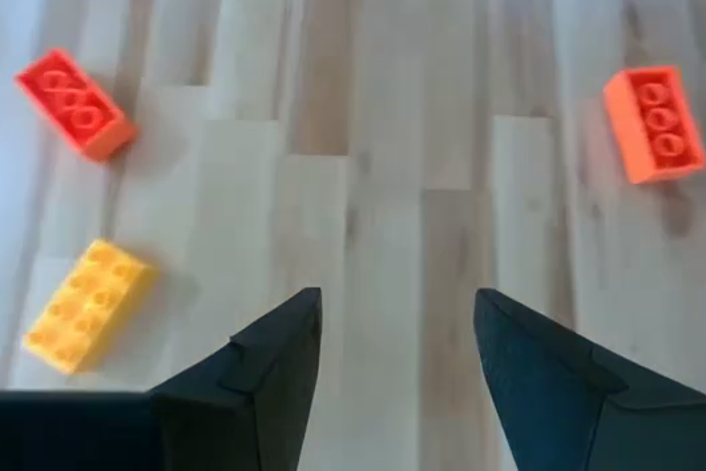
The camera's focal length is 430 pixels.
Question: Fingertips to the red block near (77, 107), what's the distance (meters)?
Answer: Estimated at 0.242 m.

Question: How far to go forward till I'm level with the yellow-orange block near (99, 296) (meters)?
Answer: It's 0.102 m.

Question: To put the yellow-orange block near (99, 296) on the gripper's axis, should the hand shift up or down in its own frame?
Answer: It's down.

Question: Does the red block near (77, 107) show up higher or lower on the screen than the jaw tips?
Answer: In the photo, the red block near (77, 107) appears higher than the jaw tips.

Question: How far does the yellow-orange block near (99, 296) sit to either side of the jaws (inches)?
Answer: Just about 5.9 in to the left.

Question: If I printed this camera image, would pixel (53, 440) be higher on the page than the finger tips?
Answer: No.

